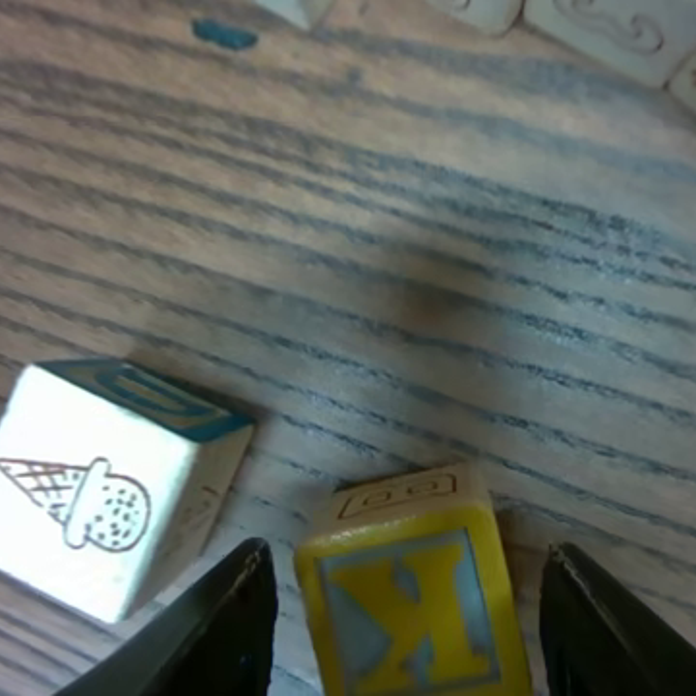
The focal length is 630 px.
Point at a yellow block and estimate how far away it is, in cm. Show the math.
Pixel: (414, 604)
Opposite edges: (307, 616), (509, 576)
Size in pixels = sqrt((509 - 307)**2 + (616 - 576)**2) = 206 px
Actual size ~ 2.9 cm
Distance = focal length * actual size / size in pixels = 630 * 2.9 / 206 = 8.9 cm
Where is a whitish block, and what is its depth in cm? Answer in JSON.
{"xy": [99, 493], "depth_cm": 9.2}
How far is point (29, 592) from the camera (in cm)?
12.4
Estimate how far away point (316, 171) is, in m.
0.12
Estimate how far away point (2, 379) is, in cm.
12.4
